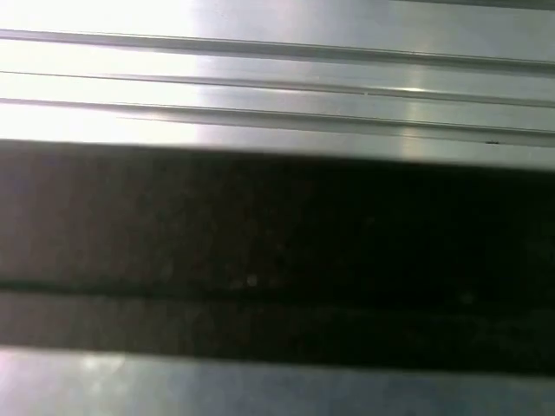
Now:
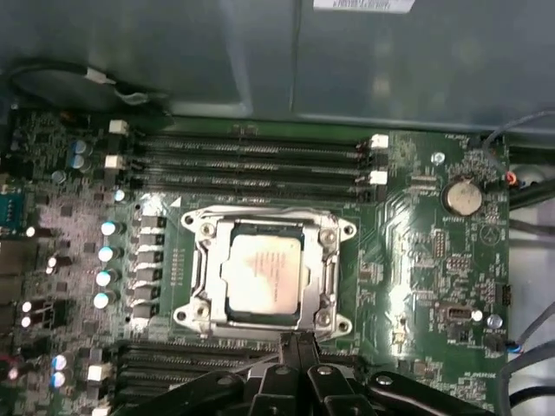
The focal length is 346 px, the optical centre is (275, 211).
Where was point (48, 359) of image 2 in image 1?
out of view
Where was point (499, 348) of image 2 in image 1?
out of view
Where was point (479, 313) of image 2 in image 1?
out of view
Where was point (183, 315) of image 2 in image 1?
out of view
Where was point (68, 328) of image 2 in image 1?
out of view
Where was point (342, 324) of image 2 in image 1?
out of view
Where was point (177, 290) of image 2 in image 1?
out of view
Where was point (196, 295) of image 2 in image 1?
out of view
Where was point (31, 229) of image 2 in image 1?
out of view
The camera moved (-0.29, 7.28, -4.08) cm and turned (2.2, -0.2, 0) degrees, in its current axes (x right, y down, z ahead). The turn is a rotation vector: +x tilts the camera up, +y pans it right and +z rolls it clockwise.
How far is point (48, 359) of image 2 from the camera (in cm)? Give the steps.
Match in image 1: out of view, so can't triangulate
Depth ~ 19.8 cm
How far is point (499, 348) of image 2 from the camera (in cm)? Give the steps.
Match in image 1: out of view, so can't triangulate
Depth ~ 18.8 cm
